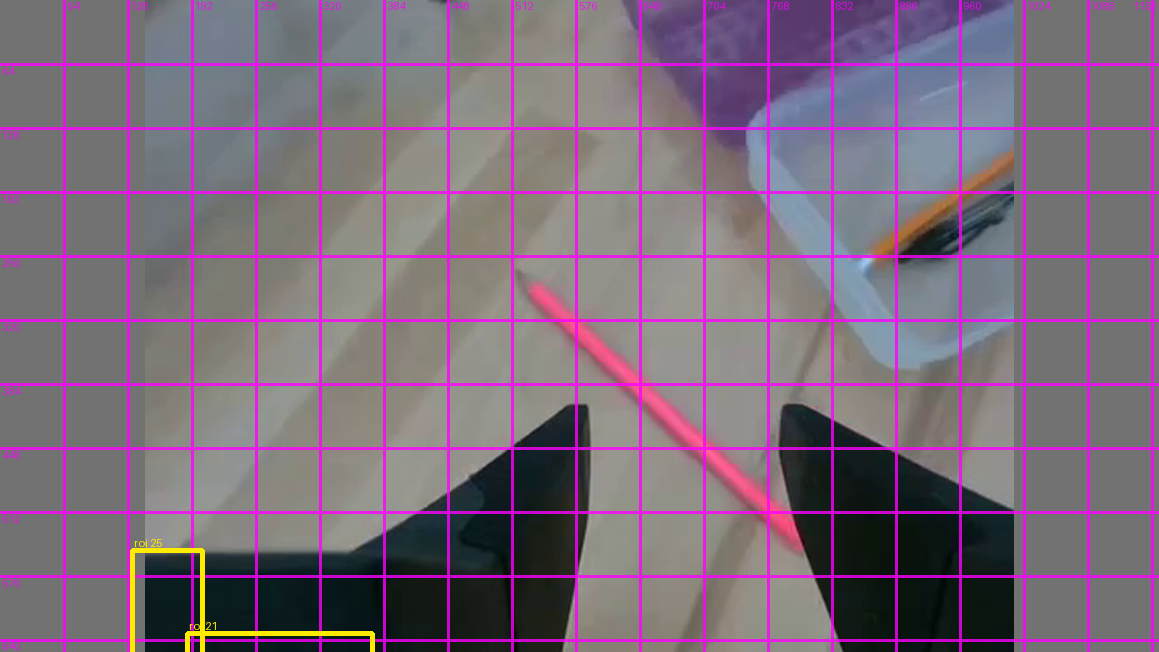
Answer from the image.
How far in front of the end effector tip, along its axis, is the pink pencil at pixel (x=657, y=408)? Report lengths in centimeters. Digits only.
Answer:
12.1
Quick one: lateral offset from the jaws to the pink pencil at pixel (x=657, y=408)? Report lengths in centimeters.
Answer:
left by 0.1
